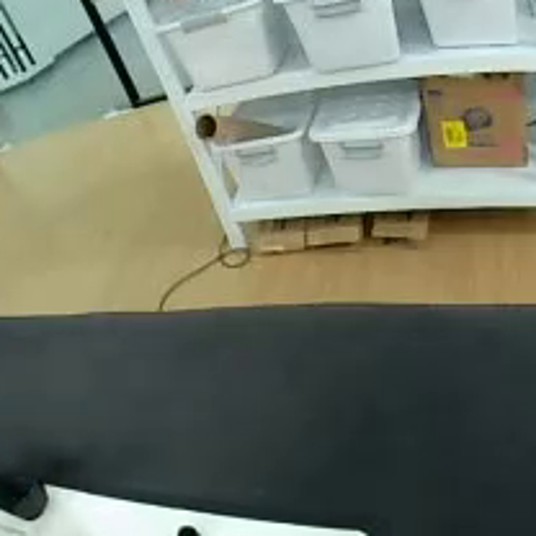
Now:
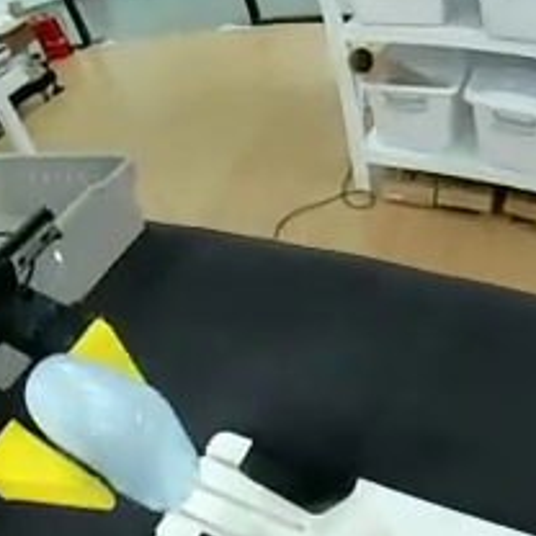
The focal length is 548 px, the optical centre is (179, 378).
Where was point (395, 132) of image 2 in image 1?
[256, 187]
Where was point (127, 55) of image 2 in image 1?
[25, 156]
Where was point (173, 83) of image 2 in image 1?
[64, 179]
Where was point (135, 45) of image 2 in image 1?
[32, 145]
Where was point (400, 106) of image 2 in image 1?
[254, 161]
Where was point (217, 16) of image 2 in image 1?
[101, 105]
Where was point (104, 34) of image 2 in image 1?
[1, 140]
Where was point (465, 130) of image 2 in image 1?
[320, 168]
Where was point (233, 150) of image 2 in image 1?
[119, 235]
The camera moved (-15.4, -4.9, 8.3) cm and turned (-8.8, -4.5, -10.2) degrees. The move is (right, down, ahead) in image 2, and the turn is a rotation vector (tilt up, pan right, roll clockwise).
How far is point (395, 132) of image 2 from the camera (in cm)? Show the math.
Same point in image 1: (256, 187)
Lens distortion: too large to triangulate
Depth by eye ≈ 143.8 cm
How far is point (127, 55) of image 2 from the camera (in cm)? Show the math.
Same point in image 1: (25, 156)
Lens distortion: too large to triangulate
Depth by eye ≈ 333.9 cm
